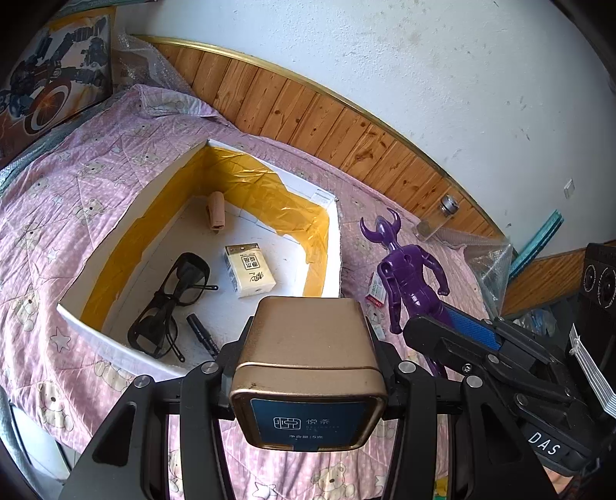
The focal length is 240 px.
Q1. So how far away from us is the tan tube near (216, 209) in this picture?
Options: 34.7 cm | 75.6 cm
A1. 34.7 cm

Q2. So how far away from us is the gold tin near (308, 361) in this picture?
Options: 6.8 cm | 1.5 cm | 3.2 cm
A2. 6.8 cm

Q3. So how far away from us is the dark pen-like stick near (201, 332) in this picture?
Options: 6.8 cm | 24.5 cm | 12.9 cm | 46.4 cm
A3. 24.5 cm

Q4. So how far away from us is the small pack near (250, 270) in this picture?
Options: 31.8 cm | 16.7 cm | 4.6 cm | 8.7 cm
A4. 31.8 cm

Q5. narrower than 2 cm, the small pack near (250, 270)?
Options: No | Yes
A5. No

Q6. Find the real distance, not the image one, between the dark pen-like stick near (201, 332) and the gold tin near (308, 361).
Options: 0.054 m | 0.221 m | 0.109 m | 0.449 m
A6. 0.221 m

